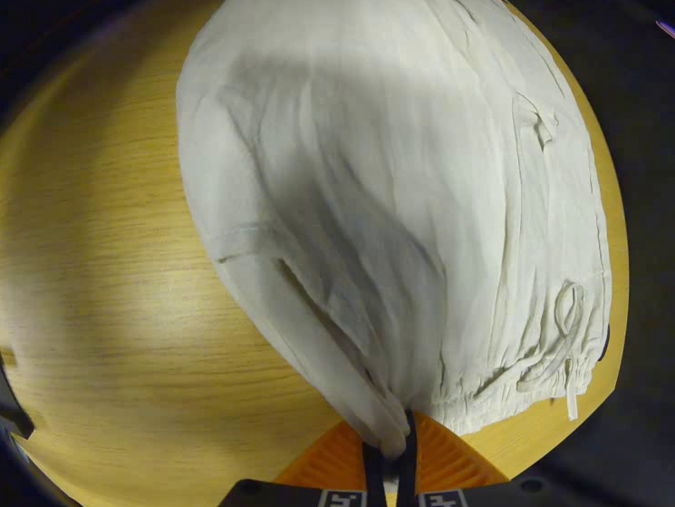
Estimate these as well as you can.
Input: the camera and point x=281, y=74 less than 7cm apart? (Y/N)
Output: N
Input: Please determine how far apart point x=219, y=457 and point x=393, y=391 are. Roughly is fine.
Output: 10cm
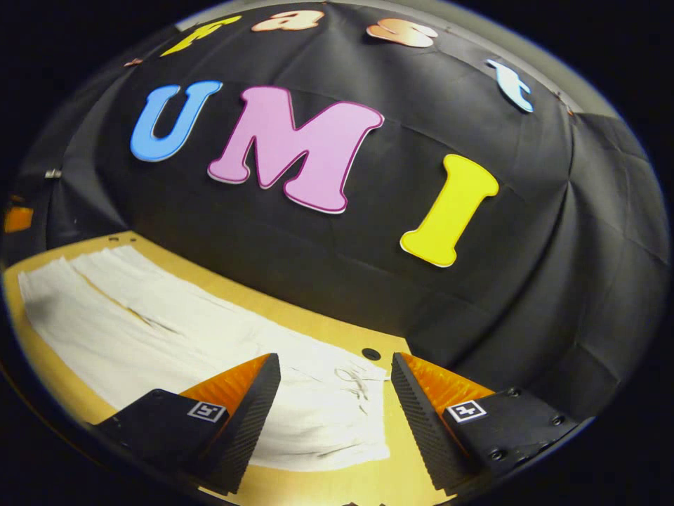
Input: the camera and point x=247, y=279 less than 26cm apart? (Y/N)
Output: N
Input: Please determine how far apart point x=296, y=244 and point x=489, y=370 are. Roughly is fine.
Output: 92cm
